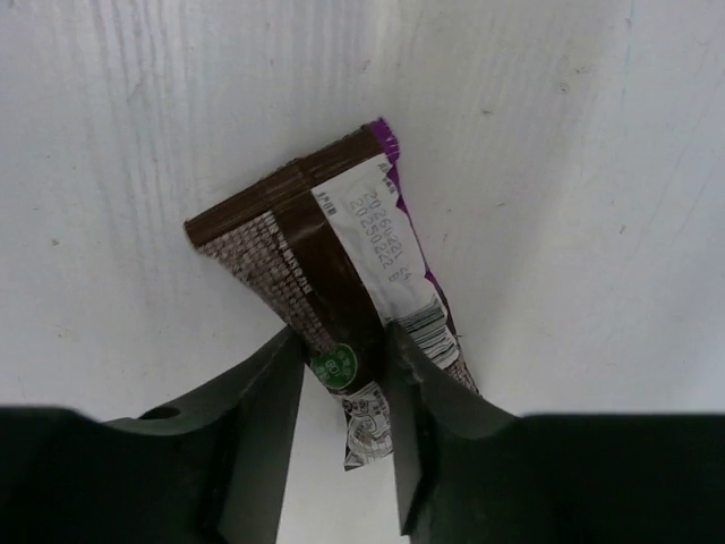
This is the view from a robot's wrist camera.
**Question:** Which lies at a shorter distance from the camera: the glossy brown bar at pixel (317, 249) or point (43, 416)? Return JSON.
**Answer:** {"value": "point (43, 416)"}

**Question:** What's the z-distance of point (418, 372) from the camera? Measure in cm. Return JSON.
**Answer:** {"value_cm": 9.7}

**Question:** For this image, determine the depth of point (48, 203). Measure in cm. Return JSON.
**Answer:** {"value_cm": 12.5}

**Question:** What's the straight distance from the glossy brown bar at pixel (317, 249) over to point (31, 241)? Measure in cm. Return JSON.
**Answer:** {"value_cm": 8.8}

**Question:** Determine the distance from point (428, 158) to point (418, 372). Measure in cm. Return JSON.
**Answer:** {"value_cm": 6.7}

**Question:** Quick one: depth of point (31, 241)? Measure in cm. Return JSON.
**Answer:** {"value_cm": 13.1}

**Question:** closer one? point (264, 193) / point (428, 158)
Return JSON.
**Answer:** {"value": "point (264, 193)"}

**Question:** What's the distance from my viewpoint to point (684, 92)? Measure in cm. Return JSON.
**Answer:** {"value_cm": 13.1}

